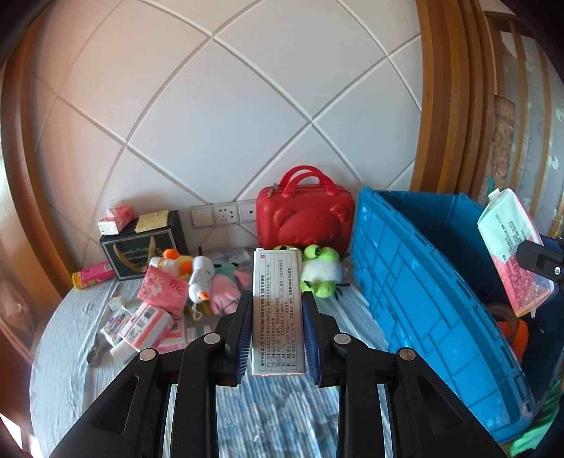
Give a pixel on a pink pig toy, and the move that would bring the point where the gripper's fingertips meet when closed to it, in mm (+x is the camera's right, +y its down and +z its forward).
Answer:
(222, 296), offset (-134, 96, 363)

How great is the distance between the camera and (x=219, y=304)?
0.492 meters

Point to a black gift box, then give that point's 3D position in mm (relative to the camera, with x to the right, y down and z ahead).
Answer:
(141,246), at (-429, 18, 582)

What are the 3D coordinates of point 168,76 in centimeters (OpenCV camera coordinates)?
(-32.3, -48.2, 43.8)

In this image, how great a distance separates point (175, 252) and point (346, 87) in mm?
744

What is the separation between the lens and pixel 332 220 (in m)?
0.625

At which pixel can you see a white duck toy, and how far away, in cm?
(201, 278), 47.7 cm

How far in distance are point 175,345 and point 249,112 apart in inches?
26.01

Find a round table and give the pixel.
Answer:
[63,352]

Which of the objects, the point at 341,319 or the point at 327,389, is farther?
the point at 341,319

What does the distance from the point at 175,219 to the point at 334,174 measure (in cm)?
56.5

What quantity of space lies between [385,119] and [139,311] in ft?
3.185

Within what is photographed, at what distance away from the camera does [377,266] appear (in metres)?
0.421

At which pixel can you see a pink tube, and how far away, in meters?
(93, 274), 0.573 meters

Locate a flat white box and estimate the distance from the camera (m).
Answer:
(279, 310), 0.111 m

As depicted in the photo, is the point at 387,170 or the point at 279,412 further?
the point at 387,170

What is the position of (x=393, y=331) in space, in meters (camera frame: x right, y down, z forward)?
(0.219, 0.174, 0.350)

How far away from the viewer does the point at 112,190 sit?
22.82 inches

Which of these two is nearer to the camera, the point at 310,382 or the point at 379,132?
the point at 310,382

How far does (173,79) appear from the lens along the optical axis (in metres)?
0.449

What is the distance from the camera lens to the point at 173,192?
2.123ft

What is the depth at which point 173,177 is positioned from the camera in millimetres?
622

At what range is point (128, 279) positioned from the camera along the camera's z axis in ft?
2.077
